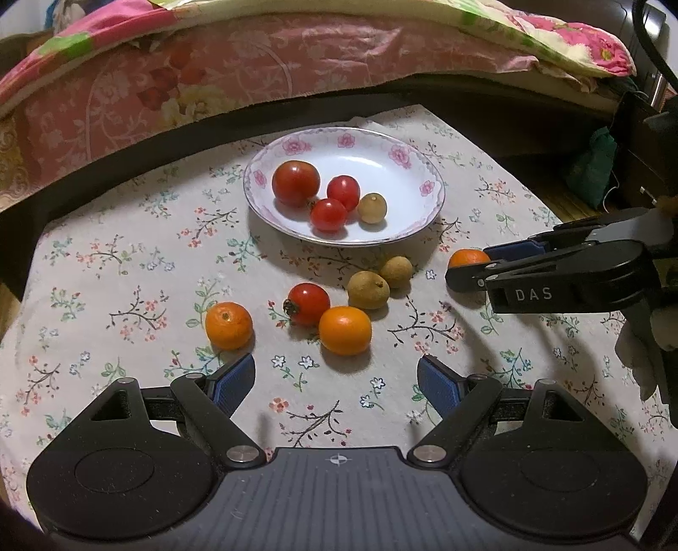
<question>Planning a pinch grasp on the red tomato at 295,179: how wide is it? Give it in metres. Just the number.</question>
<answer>0.041</answer>
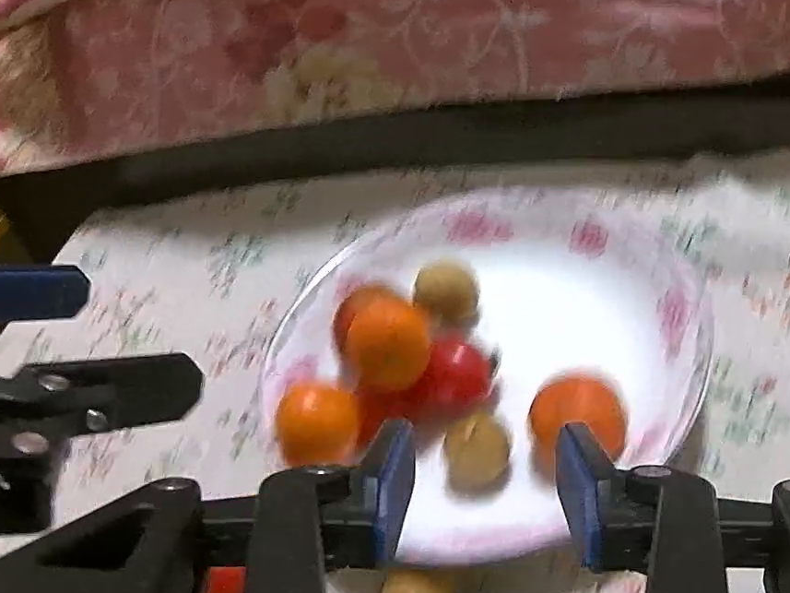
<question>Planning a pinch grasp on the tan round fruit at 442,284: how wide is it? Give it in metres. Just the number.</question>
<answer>0.028</answer>
